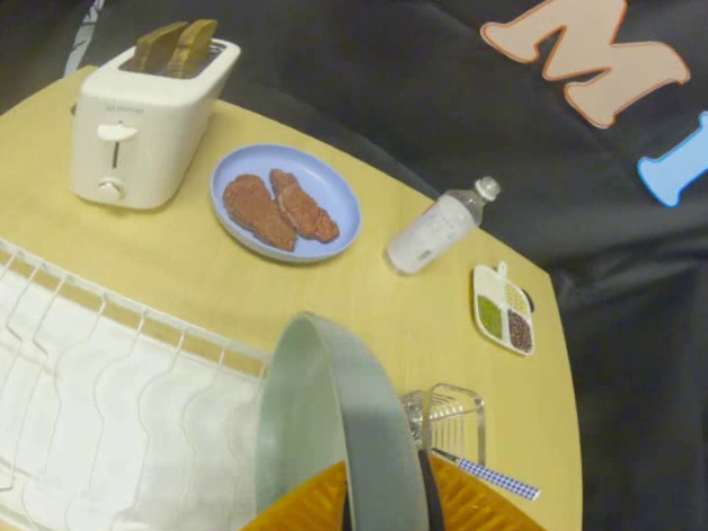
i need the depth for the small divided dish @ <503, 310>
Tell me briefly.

Somewhere near 57.6 centimetres.

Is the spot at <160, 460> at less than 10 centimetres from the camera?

No.

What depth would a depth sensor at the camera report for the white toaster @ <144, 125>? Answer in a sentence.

The depth is 27.4 centimetres.

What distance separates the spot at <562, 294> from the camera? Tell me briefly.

88.2 centimetres.

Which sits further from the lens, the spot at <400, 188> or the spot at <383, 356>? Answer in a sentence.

That's the spot at <400, 188>.

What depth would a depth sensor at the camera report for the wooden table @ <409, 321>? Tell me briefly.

48.3 centimetres or so.

